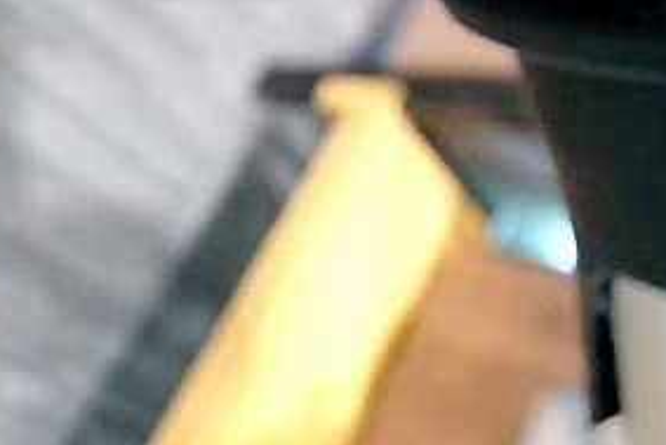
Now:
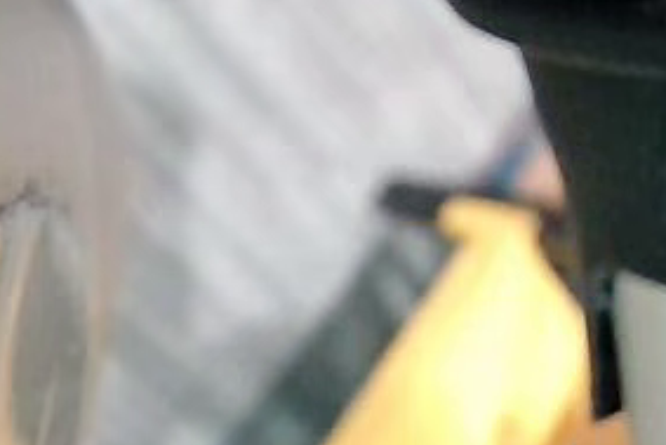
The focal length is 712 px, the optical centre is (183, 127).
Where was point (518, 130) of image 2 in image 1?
[392, 10]
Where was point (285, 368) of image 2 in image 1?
[181, 260]
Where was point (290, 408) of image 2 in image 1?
[186, 296]
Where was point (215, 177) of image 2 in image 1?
[90, 79]
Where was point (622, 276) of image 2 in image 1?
on the gripper
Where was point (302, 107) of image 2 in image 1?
out of view
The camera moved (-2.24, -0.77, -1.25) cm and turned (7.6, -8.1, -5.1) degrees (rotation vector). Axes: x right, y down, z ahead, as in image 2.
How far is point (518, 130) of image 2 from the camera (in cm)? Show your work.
Same point in image 1: (392, 10)
Lens distortion: small
With the camera's turn undone = (392, 10) rotated by (-7.6, 8.1, 5.1) degrees = (510, 126)
Parallax in x = 510 − 518 = -8 px, too small to triangulate
Estimated depth ≈ 82.4 cm
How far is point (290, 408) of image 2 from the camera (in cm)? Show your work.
Same point in image 1: (186, 296)
Lens distortion: small
With the camera's turn undone = (186, 296) rotated by (-7.6, 8.1, 5.1) degrees = (269, 406)
Parallax in x = 269 − 290 = -21 px
Pixels from centre = 269 − 183 = 86 px
Depth = (focal length × move right − pixels from centre × move ahead) / parallax = (712 × (-2.24) − 86 × (-1.25)) / (-21) = (-1594.88 − (-107.5)) / (-21) = -1487.38 / (-21) = 70.8 cm
